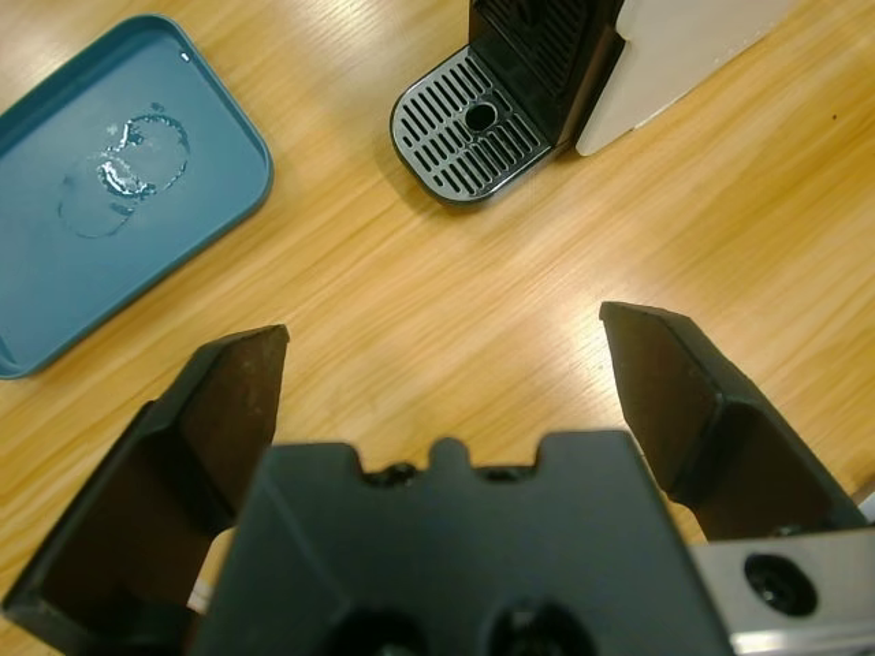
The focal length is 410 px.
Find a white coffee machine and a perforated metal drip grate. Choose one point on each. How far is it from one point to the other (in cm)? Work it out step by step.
White coffee machine: at (551, 75), depth ≈ 20.4 cm
Perforated metal drip grate: at (462, 135), depth ≈ 24.3 cm
Offset in the image plane ≈ 4.4 cm
Depth offset = 24.3 - 20.4 = 3.9 cm
Straight-line distance = √(offset in the image plane² + depth offset²) = √(4.4² + 3.9²) = 5.9 cm
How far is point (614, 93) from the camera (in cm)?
20.0
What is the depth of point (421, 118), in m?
0.243
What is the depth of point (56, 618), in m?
0.050
